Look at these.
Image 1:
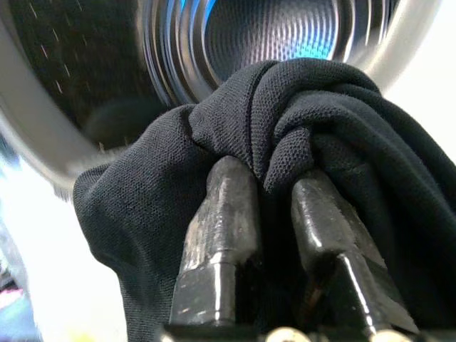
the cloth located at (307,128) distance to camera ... 2.9 in
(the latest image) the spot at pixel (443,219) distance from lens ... 2.8 in
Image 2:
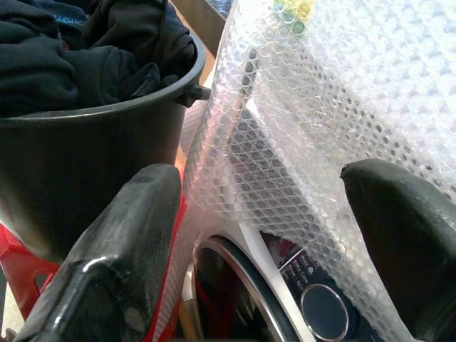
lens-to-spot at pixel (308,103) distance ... 7.6 in
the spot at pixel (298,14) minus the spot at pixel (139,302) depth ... 4.7 in
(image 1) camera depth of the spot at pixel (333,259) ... 2.2 in
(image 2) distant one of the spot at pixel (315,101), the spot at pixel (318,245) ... the spot at pixel (318,245)
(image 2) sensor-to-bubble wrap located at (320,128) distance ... 7.6 in
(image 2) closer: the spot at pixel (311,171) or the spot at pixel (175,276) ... the spot at pixel (311,171)
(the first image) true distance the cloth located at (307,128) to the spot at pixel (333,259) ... 1.3 in
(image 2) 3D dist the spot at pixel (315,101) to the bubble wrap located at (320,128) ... 0.7 in
